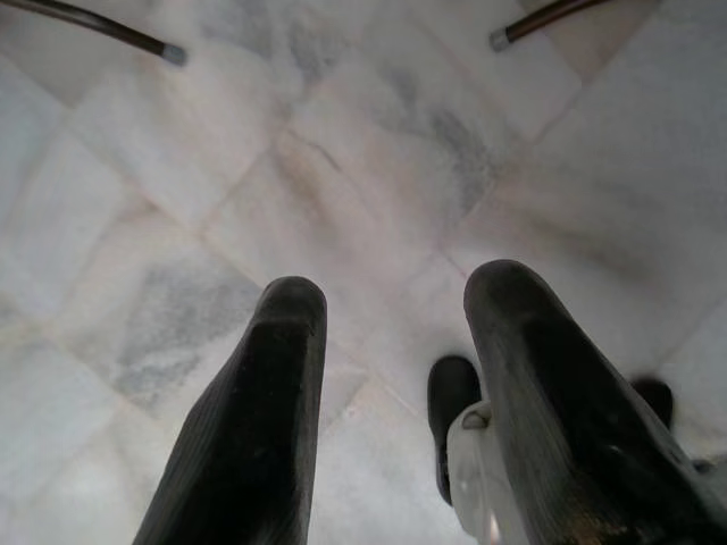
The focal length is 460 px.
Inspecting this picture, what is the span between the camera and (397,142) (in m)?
0.65

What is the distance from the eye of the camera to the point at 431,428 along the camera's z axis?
575 mm

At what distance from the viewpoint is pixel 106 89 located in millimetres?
693

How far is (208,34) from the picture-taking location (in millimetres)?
681

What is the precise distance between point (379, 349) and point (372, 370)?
31 mm

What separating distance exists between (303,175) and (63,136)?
14.53 inches

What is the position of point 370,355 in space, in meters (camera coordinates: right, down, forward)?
(0.004, 0.115, 0.644)

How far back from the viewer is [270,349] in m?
0.07

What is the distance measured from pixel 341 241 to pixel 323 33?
29.8 centimetres

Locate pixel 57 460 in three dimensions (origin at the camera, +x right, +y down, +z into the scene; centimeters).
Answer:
(-45.1, 27.4, 68.5)

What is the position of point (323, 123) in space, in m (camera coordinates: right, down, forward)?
(-0.062, -0.209, 0.663)

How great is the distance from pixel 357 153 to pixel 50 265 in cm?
47.8

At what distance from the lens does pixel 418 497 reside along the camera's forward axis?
2.084 feet

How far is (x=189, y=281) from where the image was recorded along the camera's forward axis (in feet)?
2.20

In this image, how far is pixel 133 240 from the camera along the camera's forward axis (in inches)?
26.78

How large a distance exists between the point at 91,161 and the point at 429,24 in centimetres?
52.7

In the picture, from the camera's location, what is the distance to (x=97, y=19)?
610 mm

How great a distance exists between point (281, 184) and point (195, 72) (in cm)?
21.0
